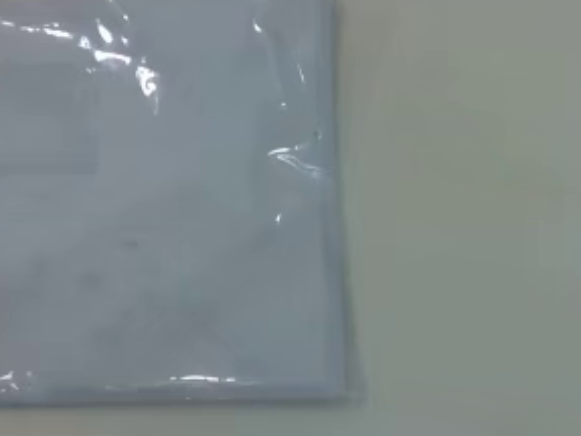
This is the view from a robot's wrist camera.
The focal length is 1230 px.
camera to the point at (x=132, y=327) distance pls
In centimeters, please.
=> 51.9 centimeters
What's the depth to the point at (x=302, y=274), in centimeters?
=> 53.5 centimeters
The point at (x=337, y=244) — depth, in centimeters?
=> 54.4 centimeters
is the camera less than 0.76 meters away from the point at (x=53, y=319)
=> yep
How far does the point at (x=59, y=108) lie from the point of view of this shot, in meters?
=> 0.576 meters
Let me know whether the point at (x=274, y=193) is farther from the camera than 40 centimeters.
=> yep
